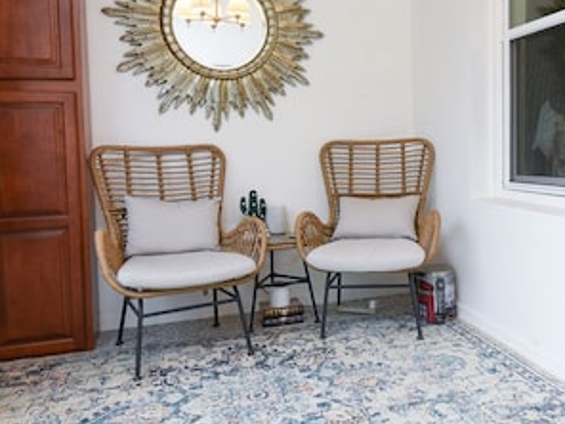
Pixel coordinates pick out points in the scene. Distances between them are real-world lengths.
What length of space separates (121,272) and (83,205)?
1.56 feet

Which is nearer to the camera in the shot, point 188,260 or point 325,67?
point 188,260

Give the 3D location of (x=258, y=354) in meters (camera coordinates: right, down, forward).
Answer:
(-0.09, 0.64, 2.61)

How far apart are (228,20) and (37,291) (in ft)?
5.61

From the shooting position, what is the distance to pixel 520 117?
2547 millimetres

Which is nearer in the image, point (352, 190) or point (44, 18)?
point (44, 18)

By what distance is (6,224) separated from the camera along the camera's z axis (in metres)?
2.72

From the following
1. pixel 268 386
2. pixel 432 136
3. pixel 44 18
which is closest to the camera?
pixel 268 386

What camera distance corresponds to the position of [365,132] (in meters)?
3.38

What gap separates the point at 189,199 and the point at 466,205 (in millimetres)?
1508

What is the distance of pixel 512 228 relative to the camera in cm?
237

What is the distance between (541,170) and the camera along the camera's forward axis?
2.42m

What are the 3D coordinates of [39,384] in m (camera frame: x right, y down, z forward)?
(-0.96, 0.69, 2.48)

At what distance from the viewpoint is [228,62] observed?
125 inches

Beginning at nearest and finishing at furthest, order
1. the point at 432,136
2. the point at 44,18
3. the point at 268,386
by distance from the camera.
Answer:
1. the point at 268,386
2. the point at 44,18
3. the point at 432,136

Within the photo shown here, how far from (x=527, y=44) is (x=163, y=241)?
202 cm

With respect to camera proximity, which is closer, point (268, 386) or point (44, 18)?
point (268, 386)

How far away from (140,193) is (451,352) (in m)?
1.79

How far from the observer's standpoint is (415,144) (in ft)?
10.3

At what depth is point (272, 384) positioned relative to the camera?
89.3 inches

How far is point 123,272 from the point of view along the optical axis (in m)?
2.50

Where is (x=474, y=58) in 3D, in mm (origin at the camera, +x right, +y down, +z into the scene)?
(998, -800, 2640)

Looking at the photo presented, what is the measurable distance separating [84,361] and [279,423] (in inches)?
45.2
